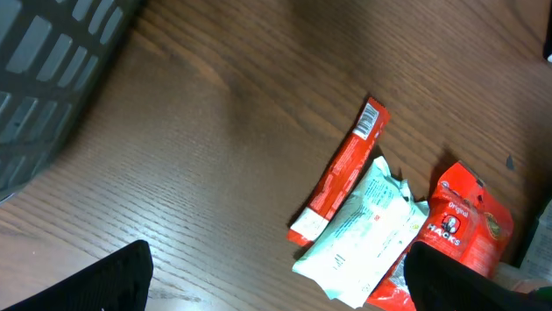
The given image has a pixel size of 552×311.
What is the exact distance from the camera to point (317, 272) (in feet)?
0.86

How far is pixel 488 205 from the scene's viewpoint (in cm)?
29.3

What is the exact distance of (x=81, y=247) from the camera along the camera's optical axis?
0.24m

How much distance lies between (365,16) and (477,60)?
0.442ft

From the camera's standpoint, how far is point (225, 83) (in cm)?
25.4

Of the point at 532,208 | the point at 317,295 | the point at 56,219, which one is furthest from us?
the point at 532,208

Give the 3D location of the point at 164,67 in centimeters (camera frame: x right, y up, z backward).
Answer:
(-9.6, 7.6, -24.4)

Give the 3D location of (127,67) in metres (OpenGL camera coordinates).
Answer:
(-0.125, 0.075, -0.239)

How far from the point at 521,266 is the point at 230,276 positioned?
12.60 inches

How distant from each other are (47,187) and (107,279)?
215mm

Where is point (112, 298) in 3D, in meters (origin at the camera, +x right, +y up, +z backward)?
(-0.044, -0.039, -0.076)

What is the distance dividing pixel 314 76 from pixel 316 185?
0.10m

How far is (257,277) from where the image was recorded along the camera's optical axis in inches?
10.53

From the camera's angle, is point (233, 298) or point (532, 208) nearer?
point (233, 298)

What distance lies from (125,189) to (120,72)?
99 millimetres

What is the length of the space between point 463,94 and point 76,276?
35.2 cm

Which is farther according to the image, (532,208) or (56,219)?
(532,208)

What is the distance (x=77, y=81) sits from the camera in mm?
179

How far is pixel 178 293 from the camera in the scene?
25.5 centimetres

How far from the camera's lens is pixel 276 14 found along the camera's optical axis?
26.0cm

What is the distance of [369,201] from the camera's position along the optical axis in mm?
257

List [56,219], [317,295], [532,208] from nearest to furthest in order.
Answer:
1. [56,219]
2. [317,295]
3. [532,208]

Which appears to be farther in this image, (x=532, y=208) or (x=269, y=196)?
(x=532, y=208)
